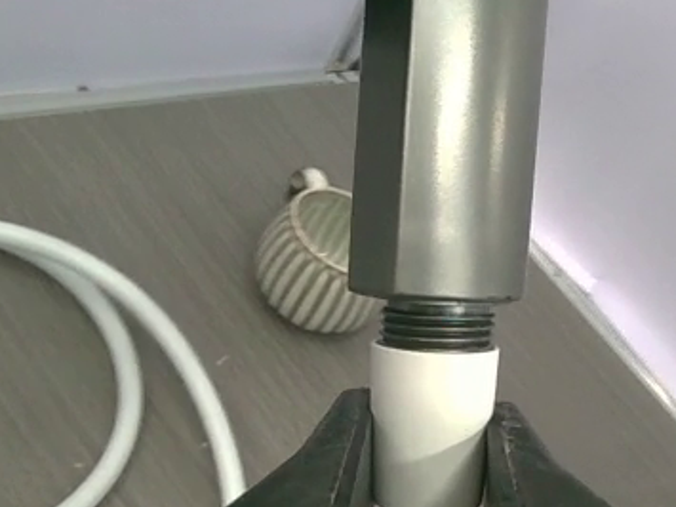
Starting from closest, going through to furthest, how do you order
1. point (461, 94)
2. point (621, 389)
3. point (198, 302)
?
point (461, 94)
point (198, 302)
point (621, 389)

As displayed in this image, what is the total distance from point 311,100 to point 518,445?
2.246 feet

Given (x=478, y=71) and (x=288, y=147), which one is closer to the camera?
(x=478, y=71)

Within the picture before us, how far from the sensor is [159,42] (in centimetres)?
72.2

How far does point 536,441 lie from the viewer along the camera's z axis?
0.369 feet

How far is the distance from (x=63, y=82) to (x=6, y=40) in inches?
2.57

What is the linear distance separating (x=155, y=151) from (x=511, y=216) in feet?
1.770

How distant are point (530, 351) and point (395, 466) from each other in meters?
0.550

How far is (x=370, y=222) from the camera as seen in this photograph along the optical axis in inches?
4.77

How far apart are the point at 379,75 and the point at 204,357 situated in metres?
0.417

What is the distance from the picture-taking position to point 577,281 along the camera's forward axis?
772 millimetres

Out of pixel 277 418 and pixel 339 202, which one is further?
pixel 339 202

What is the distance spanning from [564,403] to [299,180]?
29.1 centimetres

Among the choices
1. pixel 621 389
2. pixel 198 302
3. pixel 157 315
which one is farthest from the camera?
pixel 621 389

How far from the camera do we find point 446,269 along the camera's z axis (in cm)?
11.7

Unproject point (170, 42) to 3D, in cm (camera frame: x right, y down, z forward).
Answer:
(-15.0, -19.1, 73.2)

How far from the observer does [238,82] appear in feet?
2.513

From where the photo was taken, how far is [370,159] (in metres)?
0.121

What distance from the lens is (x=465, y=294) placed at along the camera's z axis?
0.385 feet

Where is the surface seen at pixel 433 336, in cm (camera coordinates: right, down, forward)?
(1.6, 1.4, 12.2)

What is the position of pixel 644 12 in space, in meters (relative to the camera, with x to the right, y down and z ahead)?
(0.277, -0.219, 0.664)

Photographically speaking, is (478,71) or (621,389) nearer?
(478,71)

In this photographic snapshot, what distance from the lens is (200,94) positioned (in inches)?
27.69
